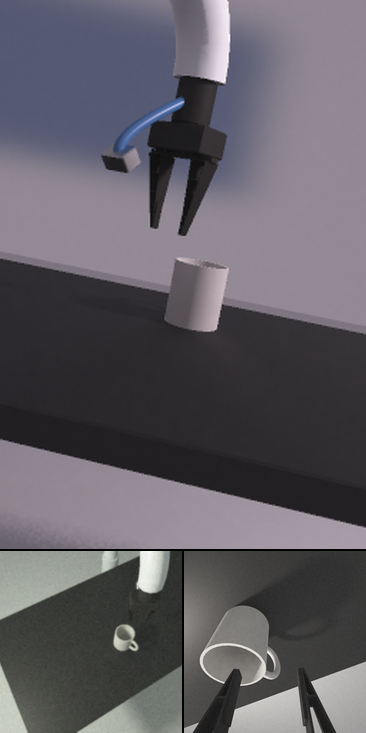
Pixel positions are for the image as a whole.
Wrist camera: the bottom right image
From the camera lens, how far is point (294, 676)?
1.029 feet

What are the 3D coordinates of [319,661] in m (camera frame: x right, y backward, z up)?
(0.092, -0.282, -0.041)

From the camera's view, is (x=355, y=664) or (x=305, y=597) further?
(x=355, y=664)

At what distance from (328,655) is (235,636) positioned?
19.3 centimetres

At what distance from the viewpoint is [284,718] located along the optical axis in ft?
6.963

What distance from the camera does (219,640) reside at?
5.64 inches

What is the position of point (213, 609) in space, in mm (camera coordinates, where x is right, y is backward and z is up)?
(-93, -209, 49)

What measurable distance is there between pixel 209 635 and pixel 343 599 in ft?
0.730

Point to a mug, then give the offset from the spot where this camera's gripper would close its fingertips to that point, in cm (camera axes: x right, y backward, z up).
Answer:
(244, 635), offset (-2.9, -3.9, 3.3)

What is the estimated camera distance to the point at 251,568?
0.569 feet

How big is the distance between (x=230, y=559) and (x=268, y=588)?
5.6 centimetres

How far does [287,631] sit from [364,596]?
0.124 m

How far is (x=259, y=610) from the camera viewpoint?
0.210m

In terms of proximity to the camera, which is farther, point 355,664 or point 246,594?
point 355,664

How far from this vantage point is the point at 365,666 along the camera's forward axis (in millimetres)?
1336

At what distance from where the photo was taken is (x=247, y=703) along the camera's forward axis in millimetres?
394

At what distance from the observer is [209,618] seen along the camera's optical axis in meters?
0.219
